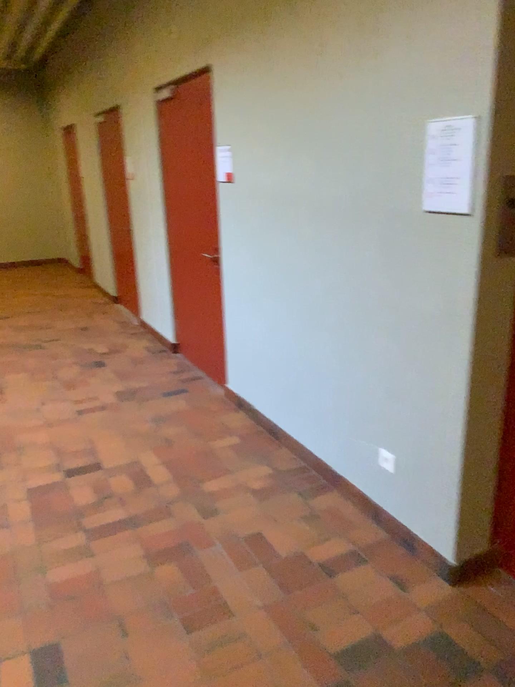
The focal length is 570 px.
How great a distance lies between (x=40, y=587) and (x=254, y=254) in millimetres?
2031

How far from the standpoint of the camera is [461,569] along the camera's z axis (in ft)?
7.23

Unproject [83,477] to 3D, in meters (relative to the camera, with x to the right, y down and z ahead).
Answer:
(-0.92, 0.76, 3.04)

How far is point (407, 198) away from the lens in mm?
2125

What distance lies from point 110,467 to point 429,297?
198 cm

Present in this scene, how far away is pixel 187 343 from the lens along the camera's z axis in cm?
444

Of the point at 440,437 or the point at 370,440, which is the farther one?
the point at 370,440

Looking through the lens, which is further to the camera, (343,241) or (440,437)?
(343,241)

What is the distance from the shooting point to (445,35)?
183 centimetres

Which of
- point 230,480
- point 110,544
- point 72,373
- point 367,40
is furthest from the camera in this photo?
point 72,373

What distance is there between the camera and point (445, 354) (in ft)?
6.84

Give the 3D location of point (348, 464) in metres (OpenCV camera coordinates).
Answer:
(0.46, 0.64, 2.83)

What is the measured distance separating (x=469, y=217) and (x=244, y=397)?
2.28 meters

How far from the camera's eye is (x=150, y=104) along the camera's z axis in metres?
4.53

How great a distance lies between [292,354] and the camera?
315 centimetres

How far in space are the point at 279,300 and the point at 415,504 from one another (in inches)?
52.5

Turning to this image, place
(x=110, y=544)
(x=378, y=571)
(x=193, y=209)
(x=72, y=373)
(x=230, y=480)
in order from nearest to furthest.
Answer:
(x=378, y=571) → (x=110, y=544) → (x=230, y=480) → (x=193, y=209) → (x=72, y=373)

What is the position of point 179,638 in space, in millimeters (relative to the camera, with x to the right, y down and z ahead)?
(-269, 1061, 2002)

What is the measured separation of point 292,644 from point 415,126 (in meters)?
1.86

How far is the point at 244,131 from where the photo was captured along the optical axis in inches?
128

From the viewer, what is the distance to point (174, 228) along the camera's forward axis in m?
4.31

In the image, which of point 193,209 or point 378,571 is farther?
point 193,209

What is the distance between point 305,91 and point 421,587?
7.17 feet
